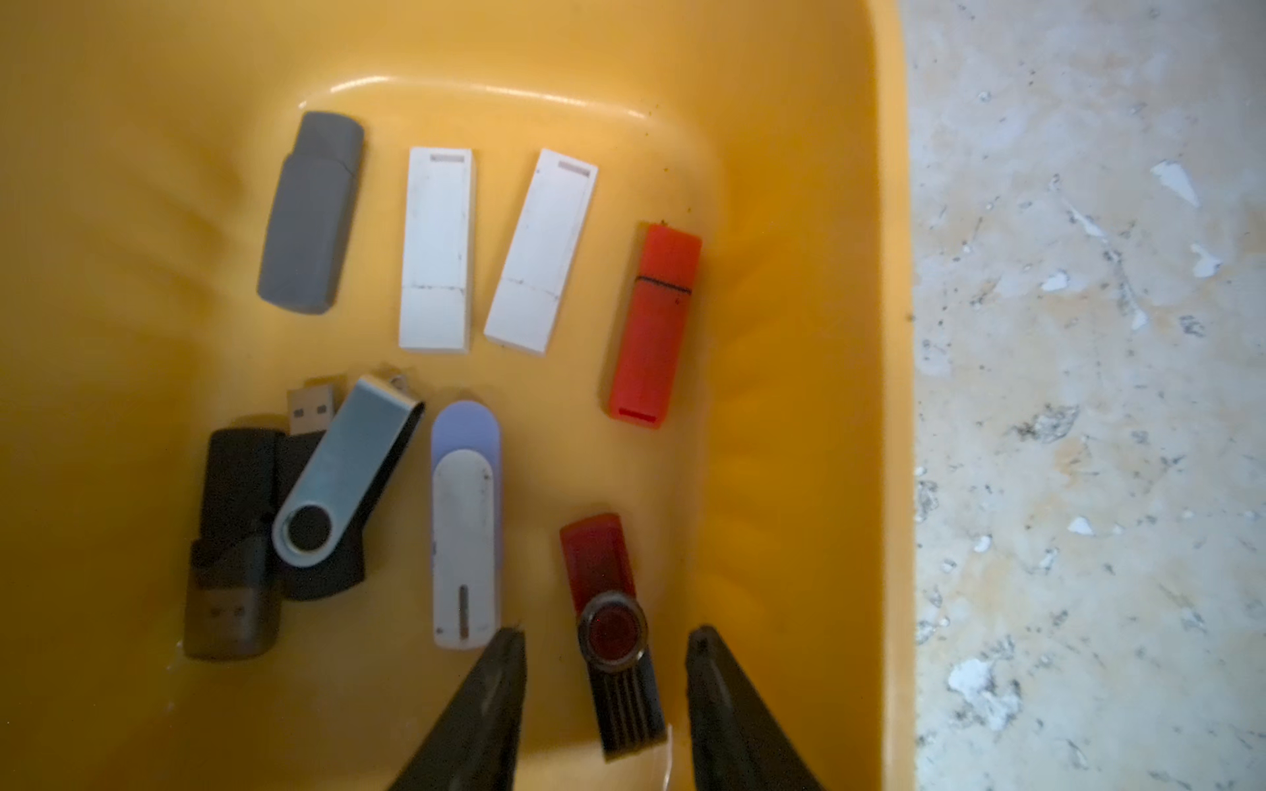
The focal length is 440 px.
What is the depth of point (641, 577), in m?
0.126
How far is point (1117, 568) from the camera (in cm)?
14.0
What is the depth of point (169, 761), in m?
0.112
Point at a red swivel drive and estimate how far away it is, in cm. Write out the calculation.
Location: (670, 251)
Endpoints: (634, 423), (676, 230)
Size in pixels = √((676 − 634)² + (423 − 230)²) = 198 px
Real size ≈ 5.6 cm
Depth = focal length × real size / size in pixels = 440 × 5.6 / 198 = 12.4 cm
